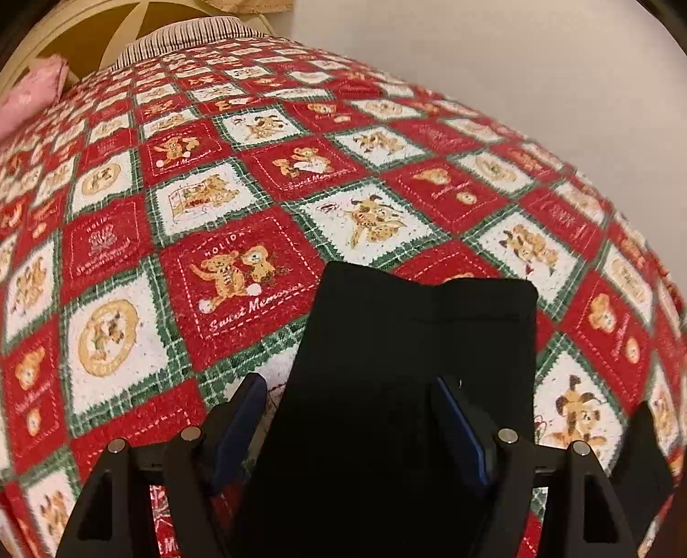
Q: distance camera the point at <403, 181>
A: 0.232 m.
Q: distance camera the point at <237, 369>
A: 0.116 m.
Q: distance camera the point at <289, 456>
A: 0.090 m.
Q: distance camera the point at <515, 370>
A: 0.114 m.
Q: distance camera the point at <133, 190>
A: 0.191 m.
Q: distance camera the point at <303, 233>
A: 0.178 m.
